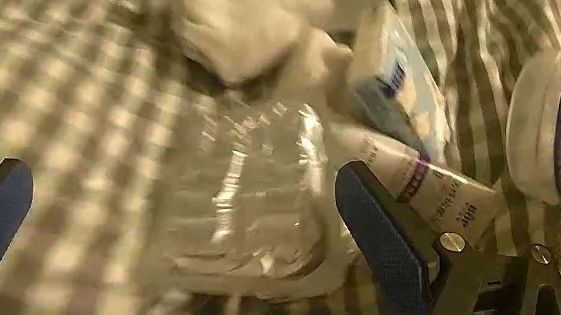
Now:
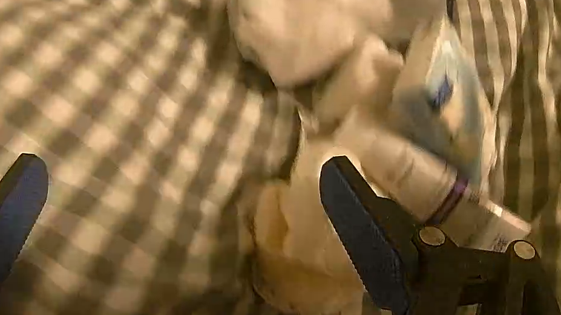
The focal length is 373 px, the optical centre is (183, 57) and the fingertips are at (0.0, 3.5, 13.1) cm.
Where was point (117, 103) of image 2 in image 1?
[70, 117]
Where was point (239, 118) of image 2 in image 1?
[191, 121]
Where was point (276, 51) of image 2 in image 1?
[224, 51]
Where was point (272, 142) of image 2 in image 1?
[228, 141]
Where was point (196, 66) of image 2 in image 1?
[145, 73]
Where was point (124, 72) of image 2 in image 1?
[74, 85]
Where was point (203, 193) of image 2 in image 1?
[167, 199]
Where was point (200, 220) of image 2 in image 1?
[171, 225]
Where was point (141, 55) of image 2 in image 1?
[88, 66]
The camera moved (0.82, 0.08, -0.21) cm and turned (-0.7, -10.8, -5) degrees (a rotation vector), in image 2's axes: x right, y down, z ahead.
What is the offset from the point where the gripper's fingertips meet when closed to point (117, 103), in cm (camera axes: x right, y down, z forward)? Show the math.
Same point in image 1: (70, 117)
Lens distortion: too large to triangulate
Depth ~ 15.2 cm
Right of the camera = (x - centre x) * depth / focal length = (117 - 183) * 15.2 / 373 = -2.7 cm
Down from the camera = (y - centre y) * depth / focal length = (103 - 57) * 15.2 / 373 = 1.9 cm
Offset = (right, down, depth) - fingertips = (-2.7, 1.9, 15.2) - (0.0, 3.5, 13.1) = (-2.7, -1.6, 2.1) cm
Between the fingers? no
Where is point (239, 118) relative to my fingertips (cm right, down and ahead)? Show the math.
Same point in image 1: (191, 121)
Lens distortion: small
Corrected for the turn = (191, 121) rotated by (0.7, 10.8, 5) degrees = (257, 121)
Shift in x = 257 - 239 = 18 px
Pixels from centre = 257 - 183 = 74 px
Depth = (focal length * move right - pixels from centre * move ahead) / shift = (373 * 0.82 - 74 * (-0.21)) / 18 = (305.86 - (-15.54)) / 18 = 321.4 / 18 = 17.9 cm
Right of the camera = (x - centre x) * depth / focal length = (239 - 183) * 17.9 / 373 = 2.7 cm
Down from the camera = (y - centre y) * depth / focal length = (118 - 57) * 17.9 / 373 = 2.9 cm
Offset = (right, down, depth) - fingertips = (2.7, 2.9, 17.9) - (0.0, 3.5, 13.1) = (2.7, -0.6, 4.8) cm
Between the fingers? no
